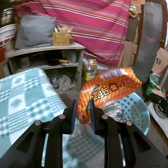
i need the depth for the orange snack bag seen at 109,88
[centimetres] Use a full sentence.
The z-distance from the camera to the orange snack bag seen at 109,88 is 12.4 centimetres.
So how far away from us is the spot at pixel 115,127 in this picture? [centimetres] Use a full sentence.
The spot at pixel 115,127 sits 6.0 centimetres from the camera.
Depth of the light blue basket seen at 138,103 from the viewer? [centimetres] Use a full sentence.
Seen from the camera, the light blue basket seen at 138,103 lies at a depth of 26.0 centimetres.
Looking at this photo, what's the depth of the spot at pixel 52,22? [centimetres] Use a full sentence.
The spot at pixel 52,22 has a depth from the camera of 52.3 centimetres.
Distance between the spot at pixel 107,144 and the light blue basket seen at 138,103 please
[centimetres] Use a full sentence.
The estimated distance from the light blue basket seen at 138,103 to the spot at pixel 107,144 is 30.1 centimetres.
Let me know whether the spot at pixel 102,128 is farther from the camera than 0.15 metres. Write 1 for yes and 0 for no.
0
